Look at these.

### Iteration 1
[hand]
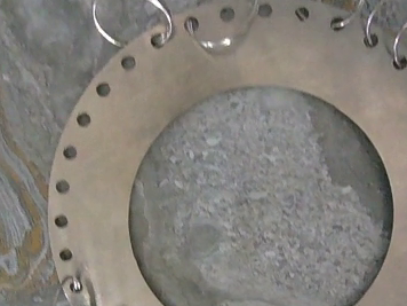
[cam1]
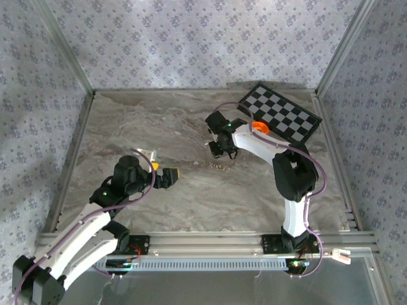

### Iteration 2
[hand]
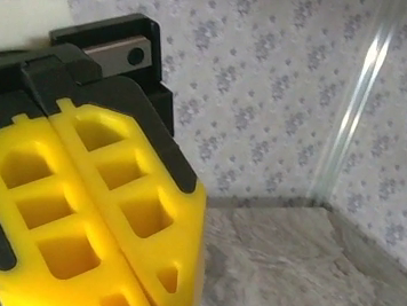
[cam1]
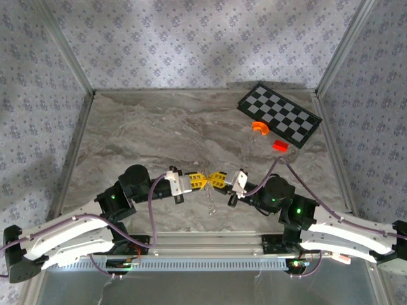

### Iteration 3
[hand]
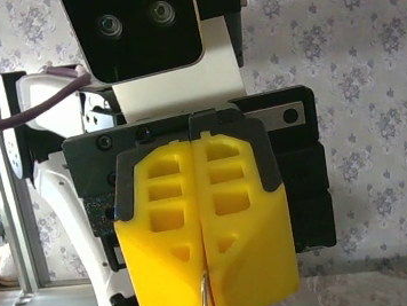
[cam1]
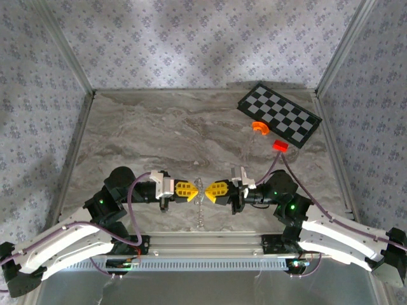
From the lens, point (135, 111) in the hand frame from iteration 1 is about 14.4 cm away.
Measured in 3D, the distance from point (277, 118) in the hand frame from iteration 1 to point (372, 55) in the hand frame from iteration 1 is 3.6 cm.
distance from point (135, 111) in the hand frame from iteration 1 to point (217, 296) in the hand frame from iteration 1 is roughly 6.7 cm
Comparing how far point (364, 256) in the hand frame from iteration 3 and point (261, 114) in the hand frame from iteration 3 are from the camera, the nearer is point (261, 114) in the hand frame from iteration 3.
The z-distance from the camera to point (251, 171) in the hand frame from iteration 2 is 89.9 cm.
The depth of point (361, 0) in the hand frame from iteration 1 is 14.4 cm.
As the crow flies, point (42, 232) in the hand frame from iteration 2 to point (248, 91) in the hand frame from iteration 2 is 74.5 cm.
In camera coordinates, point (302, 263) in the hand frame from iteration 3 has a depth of 75.9 cm.
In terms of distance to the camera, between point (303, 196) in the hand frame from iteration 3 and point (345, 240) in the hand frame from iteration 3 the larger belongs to point (345, 240) in the hand frame from iteration 3.
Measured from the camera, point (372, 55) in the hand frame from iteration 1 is 14.5 cm away.
